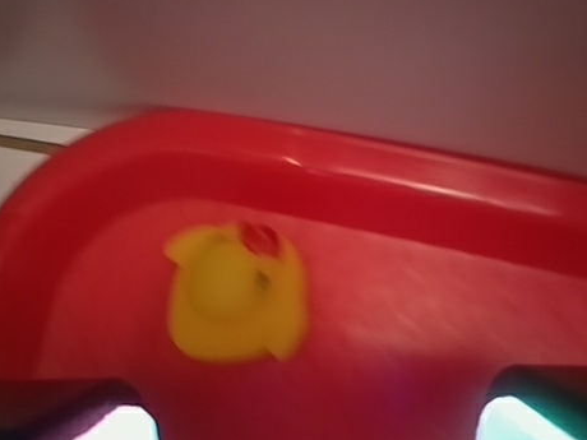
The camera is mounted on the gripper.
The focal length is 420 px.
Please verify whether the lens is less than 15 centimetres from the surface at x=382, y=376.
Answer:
Yep
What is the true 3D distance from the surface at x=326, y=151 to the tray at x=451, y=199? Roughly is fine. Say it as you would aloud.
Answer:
Three centimetres
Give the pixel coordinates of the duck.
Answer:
x=235, y=295
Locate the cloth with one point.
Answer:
Can't see any cloth
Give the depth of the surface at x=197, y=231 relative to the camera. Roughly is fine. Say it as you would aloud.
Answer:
Twelve centimetres
